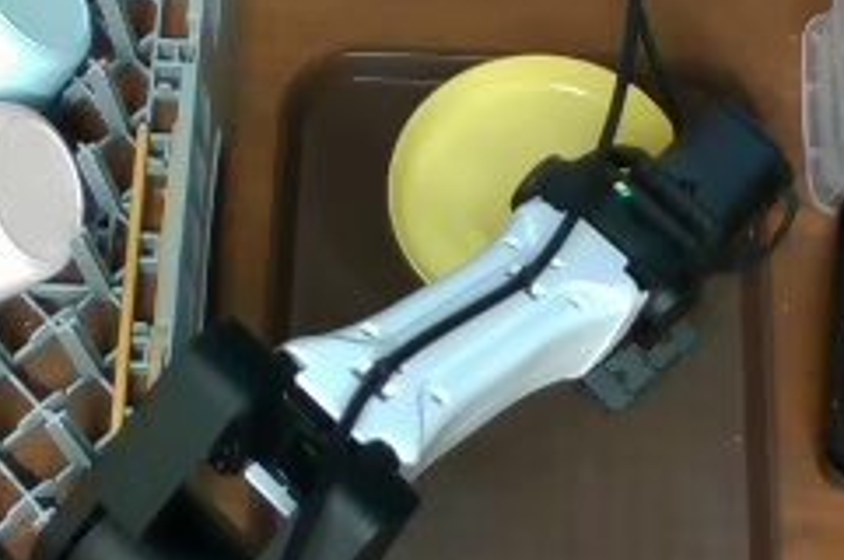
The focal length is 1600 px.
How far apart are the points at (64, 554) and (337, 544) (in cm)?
10.5
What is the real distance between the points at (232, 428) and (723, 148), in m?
0.29
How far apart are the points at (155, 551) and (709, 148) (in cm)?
33.2
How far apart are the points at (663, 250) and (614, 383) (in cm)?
19.6
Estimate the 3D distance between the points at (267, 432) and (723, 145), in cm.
29.0
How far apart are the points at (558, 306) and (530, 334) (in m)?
0.02
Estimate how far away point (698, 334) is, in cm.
83.6
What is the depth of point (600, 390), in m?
0.84
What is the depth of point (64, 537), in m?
0.54
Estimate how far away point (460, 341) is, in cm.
56.8
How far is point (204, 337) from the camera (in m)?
0.52
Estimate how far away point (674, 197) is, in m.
0.72
